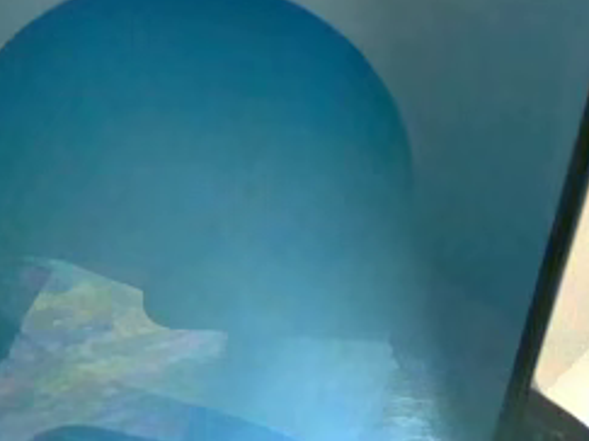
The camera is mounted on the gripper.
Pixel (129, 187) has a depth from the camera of 7.9 centimeters.
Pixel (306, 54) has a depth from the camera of 7.4 centimeters.
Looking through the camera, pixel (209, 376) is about 9.0 centimeters away.
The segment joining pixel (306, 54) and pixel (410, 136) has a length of 1.4 centimeters.
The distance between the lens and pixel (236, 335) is 8.8 centimeters.
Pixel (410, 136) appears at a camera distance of 7.9 centimeters.
